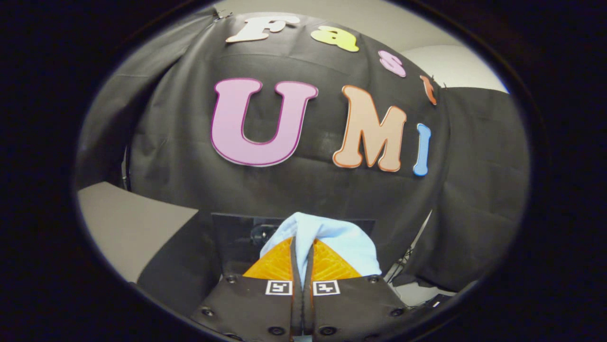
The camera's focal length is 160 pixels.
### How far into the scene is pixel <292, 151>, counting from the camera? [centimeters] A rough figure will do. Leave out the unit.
42

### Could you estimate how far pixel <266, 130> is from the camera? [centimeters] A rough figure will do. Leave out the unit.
40

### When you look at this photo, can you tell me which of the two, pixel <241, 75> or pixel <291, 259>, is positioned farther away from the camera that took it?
pixel <241, 75>

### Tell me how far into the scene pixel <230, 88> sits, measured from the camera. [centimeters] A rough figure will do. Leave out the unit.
35

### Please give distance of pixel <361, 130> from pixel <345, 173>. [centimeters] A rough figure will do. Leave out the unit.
16

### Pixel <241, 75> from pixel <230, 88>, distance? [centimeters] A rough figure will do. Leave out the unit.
6

